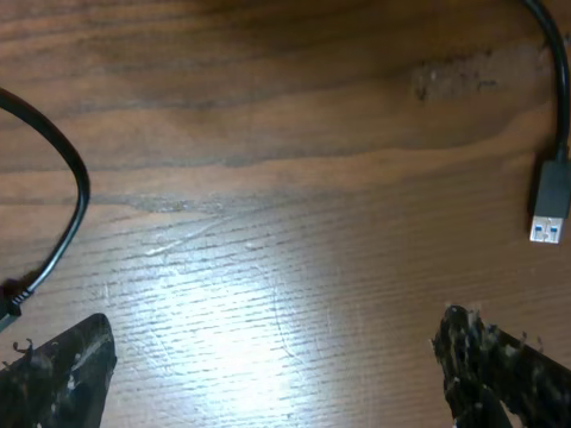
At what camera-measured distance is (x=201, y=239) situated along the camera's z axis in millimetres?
176

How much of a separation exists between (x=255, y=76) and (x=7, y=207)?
4.79 inches

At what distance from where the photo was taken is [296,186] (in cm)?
17.4

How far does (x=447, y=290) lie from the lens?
0.654ft

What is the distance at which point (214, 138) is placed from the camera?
164mm

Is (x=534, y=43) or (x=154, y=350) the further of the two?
(x=154, y=350)

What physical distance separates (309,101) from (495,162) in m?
0.09

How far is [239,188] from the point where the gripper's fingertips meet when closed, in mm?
91

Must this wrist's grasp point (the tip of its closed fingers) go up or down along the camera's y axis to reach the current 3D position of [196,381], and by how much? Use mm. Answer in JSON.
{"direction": "down", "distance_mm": 53}

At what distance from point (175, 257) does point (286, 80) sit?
3.67 inches

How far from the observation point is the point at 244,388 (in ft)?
0.67

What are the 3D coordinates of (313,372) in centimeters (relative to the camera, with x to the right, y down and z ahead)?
(1.4, 8.4, 20.5)

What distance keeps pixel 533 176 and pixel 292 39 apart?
0.423 feet

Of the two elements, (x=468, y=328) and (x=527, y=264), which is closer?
(x=468, y=328)

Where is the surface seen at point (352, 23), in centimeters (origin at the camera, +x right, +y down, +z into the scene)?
(2.7, -7.7, 15.7)

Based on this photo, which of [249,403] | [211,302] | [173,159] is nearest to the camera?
[173,159]

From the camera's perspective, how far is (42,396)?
2.93 inches

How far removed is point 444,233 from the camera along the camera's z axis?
0.19 m

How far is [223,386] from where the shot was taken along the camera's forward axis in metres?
0.20

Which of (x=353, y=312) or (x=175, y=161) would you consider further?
(x=353, y=312)

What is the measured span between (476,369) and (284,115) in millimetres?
116

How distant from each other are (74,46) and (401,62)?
0.13 m

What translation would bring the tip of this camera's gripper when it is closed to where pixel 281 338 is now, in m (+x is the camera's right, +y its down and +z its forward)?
(0.003, 0.029, 0.102)

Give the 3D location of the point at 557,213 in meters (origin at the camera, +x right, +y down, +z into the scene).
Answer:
(0.124, 0.000, 0.182)

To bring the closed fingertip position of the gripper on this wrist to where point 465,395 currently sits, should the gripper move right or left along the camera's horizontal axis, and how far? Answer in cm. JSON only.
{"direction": "right", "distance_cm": 4.8}

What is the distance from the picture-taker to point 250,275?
18.4cm

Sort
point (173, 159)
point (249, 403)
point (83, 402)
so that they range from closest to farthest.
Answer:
point (83, 402) → point (173, 159) → point (249, 403)
